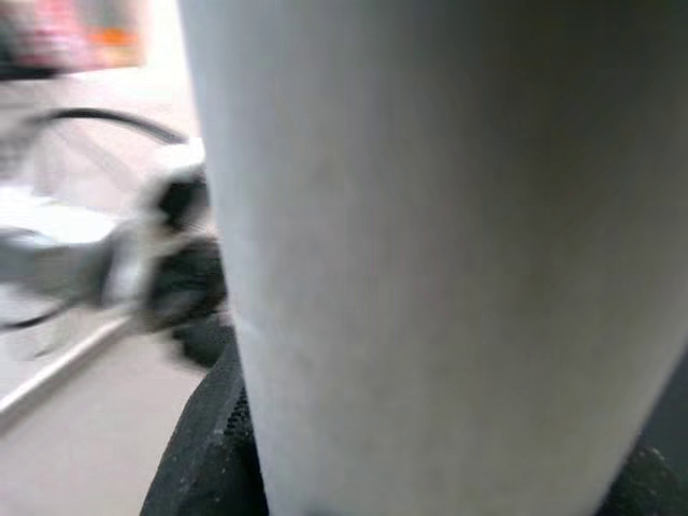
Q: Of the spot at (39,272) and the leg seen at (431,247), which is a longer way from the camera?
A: spot at (39,272)
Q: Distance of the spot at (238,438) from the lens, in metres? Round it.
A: 0.06
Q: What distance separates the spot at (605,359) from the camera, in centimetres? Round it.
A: 5
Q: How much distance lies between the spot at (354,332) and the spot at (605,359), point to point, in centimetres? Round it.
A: 3
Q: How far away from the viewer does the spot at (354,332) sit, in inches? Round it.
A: 2
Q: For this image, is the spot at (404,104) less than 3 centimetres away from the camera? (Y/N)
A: N
